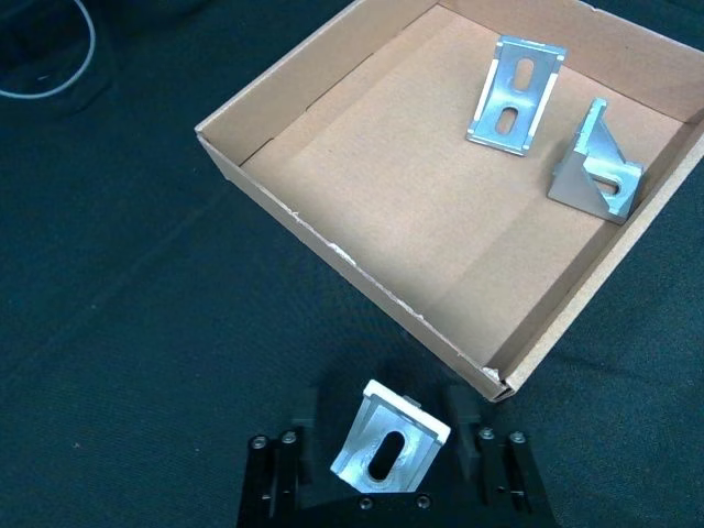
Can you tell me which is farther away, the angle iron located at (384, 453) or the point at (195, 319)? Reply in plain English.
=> Looks like the point at (195, 319).
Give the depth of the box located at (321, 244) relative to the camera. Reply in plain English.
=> I'd say 20.5 centimeters.
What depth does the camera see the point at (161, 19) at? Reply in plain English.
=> Roughly 33.8 centimeters.
